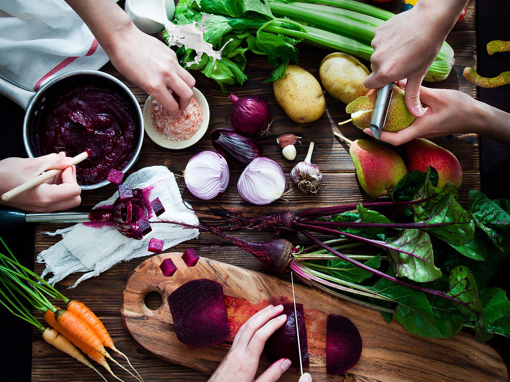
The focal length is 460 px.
Would the yellow potato at (299, 95) make it through a 3 cm-wide passage?
Answer: no
Estimate how far the yellow potato at (299, 95) lies from the white cloth napkin at (110, 240) in the physical scene. In cm, please.
Answer: ~36.0 cm
Edge to edge, how wide is the red blushed pear at (375, 166)? In cm, please.
Answer: ~6.8 cm
How wide is the sliced beetroot at (199, 313), for grasping purposes? In cm, please.
Answer: ~7.7 cm
What width must the gripper clear to close on the small ceramic bowl at (176, 143)? In cm, please.
Answer: ~9.8 cm
Longest side of the red blushed pear at (375, 166) — how long? In cm, please.
Answer: ~11.8 cm
